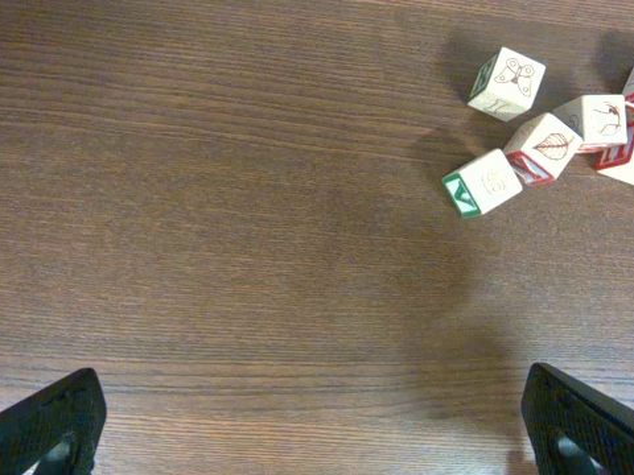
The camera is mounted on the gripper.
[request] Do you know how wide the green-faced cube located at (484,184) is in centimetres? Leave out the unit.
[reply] 3.9
